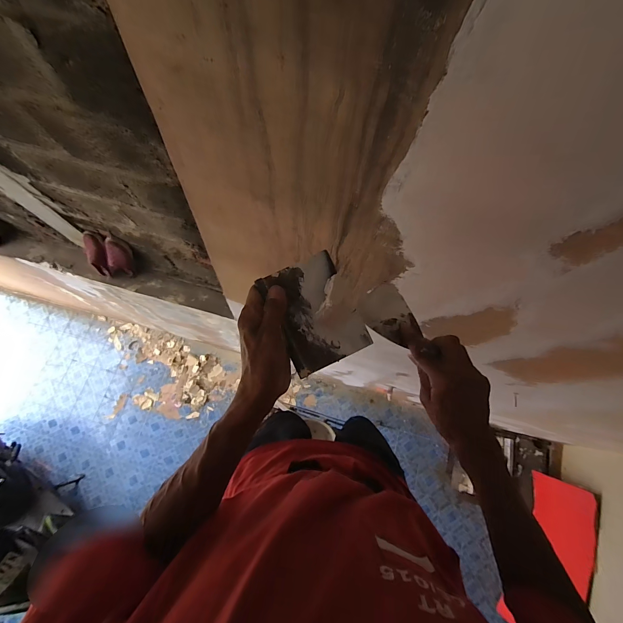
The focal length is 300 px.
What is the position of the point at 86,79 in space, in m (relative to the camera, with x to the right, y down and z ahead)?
(-0.426, -0.439, 0.576)

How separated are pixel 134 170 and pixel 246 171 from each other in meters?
0.518

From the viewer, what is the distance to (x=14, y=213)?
1.318m

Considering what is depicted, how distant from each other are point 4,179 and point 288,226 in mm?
1203

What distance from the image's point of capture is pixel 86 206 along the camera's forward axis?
110.4 cm

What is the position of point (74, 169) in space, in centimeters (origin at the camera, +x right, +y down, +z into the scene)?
(-66.6, -40.0, 85.3)

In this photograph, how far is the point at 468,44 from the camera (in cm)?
24.6

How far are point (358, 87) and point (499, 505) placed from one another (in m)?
0.483

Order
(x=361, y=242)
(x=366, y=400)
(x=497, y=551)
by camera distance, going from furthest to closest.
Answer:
(x=366, y=400) > (x=361, y=242) > (x=497, y=551)

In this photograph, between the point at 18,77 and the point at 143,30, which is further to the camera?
the point at 18,77

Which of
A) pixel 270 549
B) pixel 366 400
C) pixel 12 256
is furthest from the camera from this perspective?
pixel 366 400

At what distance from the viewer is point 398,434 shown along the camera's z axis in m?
2.500

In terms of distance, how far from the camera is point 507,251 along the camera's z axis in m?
0.486

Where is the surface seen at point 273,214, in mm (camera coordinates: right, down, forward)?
(-67, -170, 533)

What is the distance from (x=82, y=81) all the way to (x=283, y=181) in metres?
0.485

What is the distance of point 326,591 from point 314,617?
20 mm

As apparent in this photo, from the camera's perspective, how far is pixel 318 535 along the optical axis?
26.8 cm

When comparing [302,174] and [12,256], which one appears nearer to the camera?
[302,174]

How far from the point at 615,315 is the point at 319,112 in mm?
640

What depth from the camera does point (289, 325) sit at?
33.8cm

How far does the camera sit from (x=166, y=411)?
2.563 metres

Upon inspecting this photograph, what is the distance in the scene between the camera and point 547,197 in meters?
0.396

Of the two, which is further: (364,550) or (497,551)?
(497,551)
